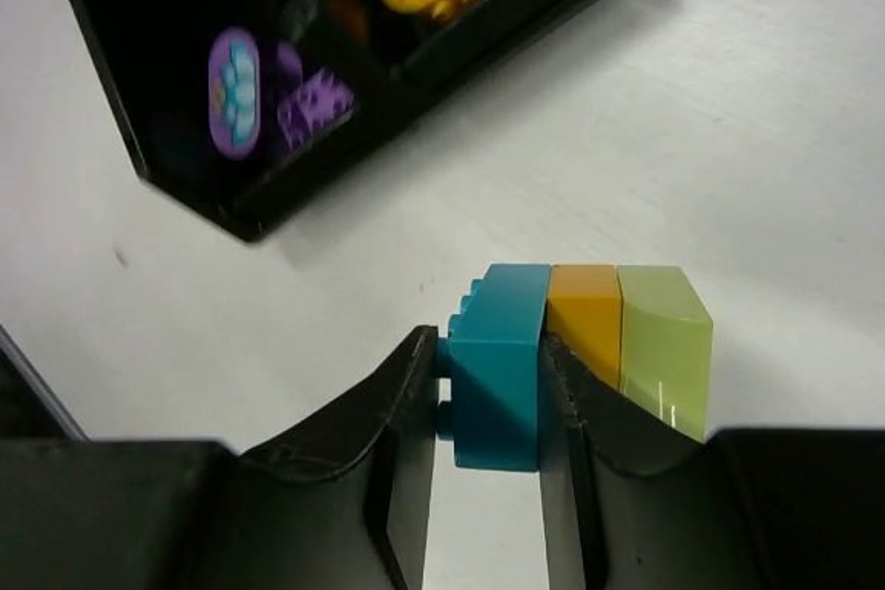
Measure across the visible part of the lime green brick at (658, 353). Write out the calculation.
True span: about 2.0 cm
Opposite edges: (622, 355), (711, 352)
Span in the image = sqrt((711 - 622)^2 + (355 - 352)^2) = 89 px
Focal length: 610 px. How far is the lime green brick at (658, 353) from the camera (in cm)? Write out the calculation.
Distance = focal length * true span / span in the image = 610 * 2.0 / 89 = 13.7 cm
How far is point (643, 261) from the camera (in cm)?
25.5
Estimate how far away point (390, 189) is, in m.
0.313
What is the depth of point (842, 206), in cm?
22.1
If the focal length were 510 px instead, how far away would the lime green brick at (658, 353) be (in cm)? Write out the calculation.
Distance = focal length * true span / span in the image = 510 * 2.0 / 89 = 11.5 cm
